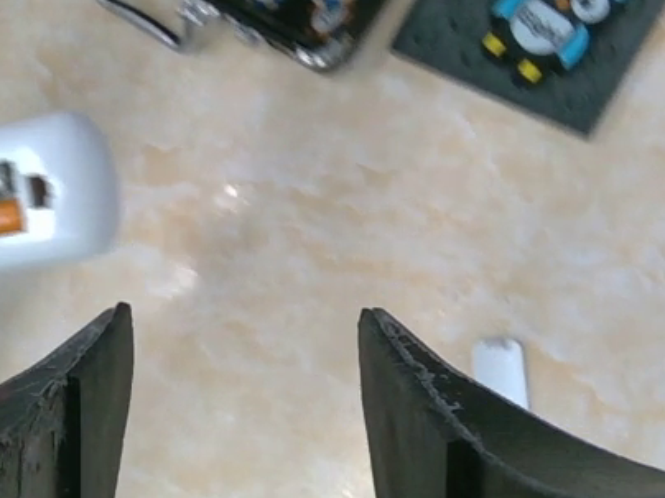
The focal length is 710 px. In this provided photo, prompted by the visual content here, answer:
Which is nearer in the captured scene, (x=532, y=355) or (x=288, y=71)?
(x=532, y=355)

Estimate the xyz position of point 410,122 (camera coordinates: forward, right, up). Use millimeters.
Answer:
(437, 47, 77)

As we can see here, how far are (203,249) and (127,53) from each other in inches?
6.14

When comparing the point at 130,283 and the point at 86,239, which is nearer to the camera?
the point at 86,239

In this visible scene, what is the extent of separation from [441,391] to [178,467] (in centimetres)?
38.7

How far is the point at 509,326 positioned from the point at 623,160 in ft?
0.363

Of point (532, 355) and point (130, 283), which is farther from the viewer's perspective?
point (130, 283)

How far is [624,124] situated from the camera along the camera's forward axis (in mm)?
408

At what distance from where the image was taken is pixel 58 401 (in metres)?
0.091

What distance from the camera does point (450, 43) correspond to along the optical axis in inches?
16.86

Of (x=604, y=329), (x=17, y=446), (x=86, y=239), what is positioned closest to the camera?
(x=17, y=446)

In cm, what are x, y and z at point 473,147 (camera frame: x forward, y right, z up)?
(42.6, 8.2, 6.0)

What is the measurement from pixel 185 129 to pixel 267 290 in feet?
0.411

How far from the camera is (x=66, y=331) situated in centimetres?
48.1

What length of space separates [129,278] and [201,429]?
112 millimetres

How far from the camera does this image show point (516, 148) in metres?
0.420

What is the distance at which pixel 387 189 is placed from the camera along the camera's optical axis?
437 millimetres

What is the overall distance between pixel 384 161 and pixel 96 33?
23.7cm

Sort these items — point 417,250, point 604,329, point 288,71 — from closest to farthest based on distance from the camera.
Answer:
point 604,329
point 417,250
point 288,71

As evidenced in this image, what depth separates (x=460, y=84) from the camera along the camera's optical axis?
43.2cm

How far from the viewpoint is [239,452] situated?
442mm

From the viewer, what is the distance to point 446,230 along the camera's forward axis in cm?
42.5

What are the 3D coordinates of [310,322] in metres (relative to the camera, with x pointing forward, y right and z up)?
(0.439, -0.014, -0.045)
